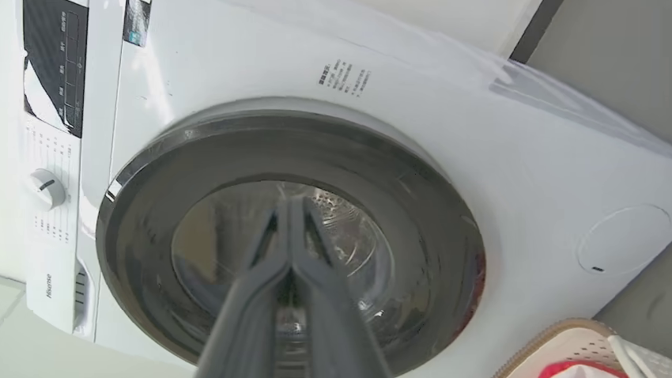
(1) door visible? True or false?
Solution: True.
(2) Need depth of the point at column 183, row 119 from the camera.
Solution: Approximately 41 centimetres.
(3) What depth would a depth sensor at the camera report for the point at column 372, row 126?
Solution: Approximately 42 centimetres.
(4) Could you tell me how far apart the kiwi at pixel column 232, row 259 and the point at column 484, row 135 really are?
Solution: Not in frame.
